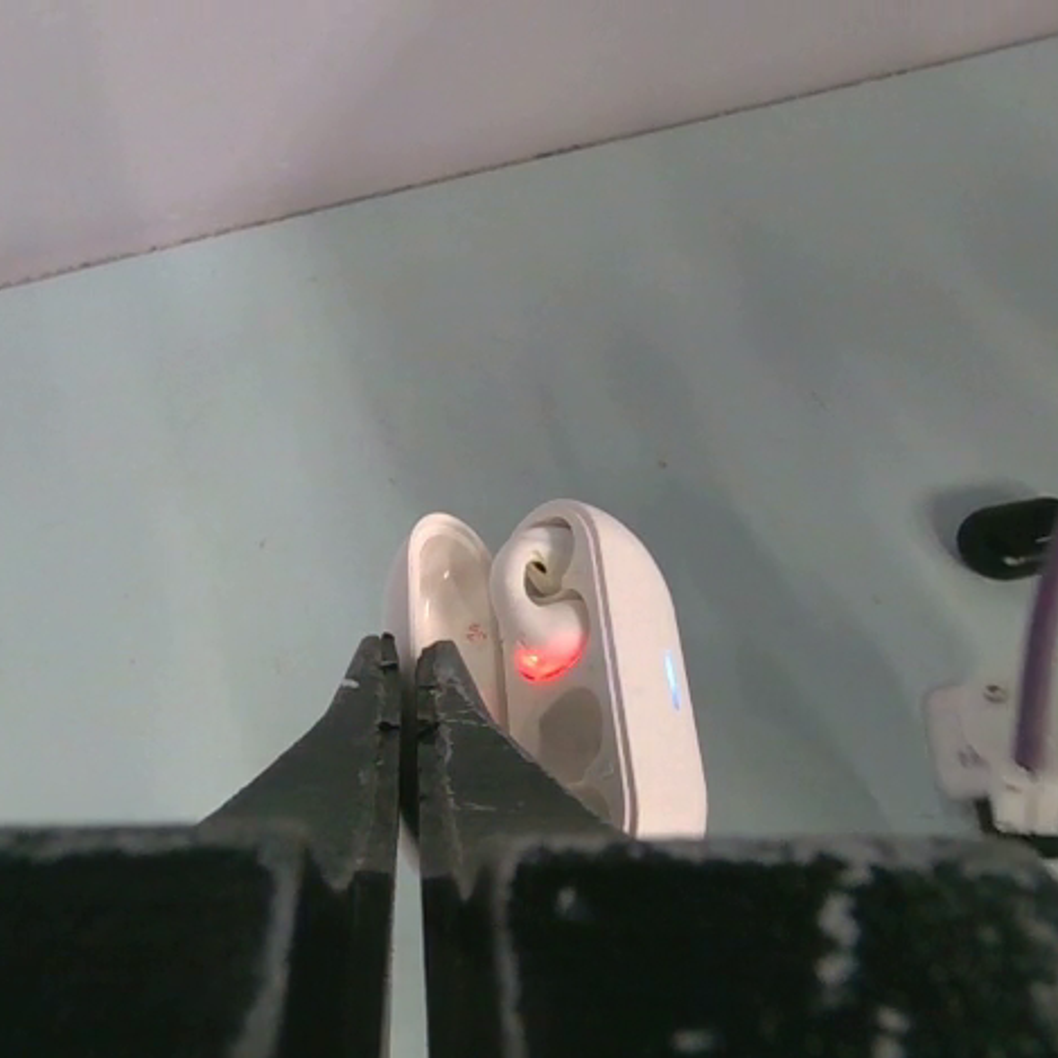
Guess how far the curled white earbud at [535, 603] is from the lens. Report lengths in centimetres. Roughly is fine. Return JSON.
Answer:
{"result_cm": 16}
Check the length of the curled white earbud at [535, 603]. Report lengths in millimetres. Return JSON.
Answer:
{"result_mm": 25}
